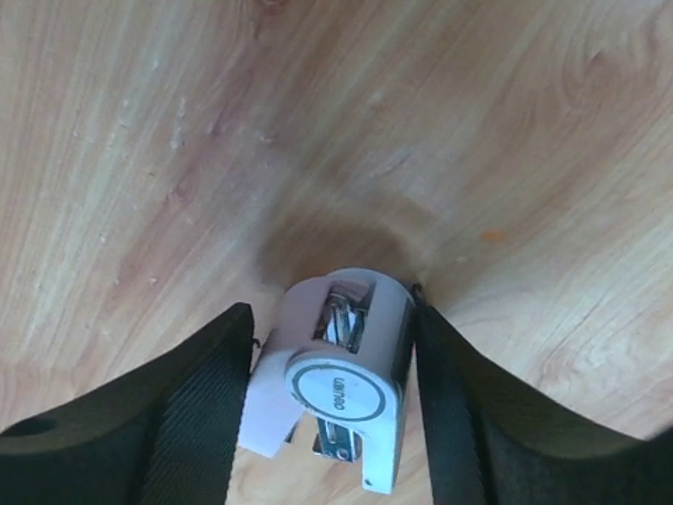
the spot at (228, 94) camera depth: 11.9cm
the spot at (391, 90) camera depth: 11.0cm
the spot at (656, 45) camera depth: 9.3cm
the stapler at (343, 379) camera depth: 13.0cm
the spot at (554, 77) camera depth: 10.1cm
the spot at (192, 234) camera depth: 15.0cm
